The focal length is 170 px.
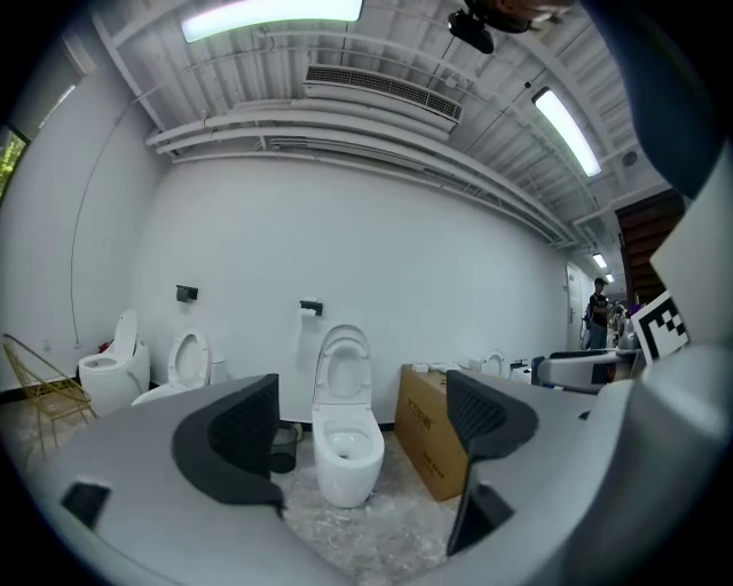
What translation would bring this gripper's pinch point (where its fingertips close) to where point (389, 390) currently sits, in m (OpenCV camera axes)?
(0.178, 0.778, 1.244)

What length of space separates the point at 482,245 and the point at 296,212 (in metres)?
1.96

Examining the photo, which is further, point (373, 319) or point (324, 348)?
point (373, 319)

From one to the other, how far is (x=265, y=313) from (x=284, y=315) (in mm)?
158

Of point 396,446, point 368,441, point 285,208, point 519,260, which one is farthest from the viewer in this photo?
point 519,260

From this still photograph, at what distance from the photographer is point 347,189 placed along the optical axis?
145.4cm

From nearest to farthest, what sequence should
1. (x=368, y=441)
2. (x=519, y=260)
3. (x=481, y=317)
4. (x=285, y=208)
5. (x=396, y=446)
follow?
(x=368, y=441) < (x=396, y=446) < (x=285, y=208) < (x=481, y=317) < (x=519, y=260)

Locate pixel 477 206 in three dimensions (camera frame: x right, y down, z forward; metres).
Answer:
(1.322, -1.057, 1.771)

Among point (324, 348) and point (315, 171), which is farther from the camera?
point (315, 171)

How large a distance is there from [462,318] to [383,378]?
940 mm

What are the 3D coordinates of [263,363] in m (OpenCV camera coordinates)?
(-0.811, 0.548, 1.180)

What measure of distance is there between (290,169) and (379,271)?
1.30m

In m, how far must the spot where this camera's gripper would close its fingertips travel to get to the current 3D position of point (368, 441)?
1.04

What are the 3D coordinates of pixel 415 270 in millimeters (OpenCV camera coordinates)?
(420, -203, 1507)

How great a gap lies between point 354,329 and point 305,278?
1.829 ft

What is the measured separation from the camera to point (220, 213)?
1199mm

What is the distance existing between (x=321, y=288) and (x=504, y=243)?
87.91 inches

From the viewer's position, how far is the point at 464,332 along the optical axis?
5.097 ft

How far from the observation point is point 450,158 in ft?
4.08

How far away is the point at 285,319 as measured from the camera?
4.103ft

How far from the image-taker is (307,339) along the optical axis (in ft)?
4.16

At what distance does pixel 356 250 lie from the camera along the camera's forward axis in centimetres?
141.7

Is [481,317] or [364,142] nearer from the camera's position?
[364,142]

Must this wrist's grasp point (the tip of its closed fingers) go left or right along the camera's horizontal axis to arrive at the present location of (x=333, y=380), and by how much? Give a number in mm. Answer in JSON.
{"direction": "left", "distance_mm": 229}

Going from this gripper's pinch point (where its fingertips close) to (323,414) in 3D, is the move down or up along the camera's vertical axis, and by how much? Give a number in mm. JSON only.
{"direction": "down", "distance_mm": 666}

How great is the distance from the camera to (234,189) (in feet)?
4.07

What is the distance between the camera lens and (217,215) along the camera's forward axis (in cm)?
119.0
